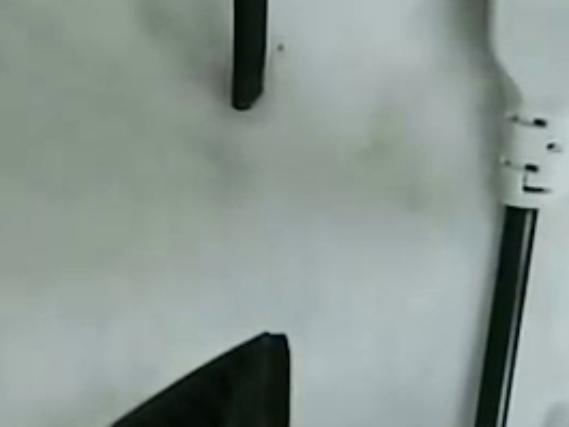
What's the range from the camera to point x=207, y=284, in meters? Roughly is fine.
~0.17 meters
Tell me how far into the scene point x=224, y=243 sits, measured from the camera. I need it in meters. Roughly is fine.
~0.16 meters
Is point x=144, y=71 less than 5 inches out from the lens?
no
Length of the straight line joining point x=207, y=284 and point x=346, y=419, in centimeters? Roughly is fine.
~3 centimeters
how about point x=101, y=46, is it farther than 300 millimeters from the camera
no
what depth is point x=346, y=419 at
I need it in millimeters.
~167 millimeters
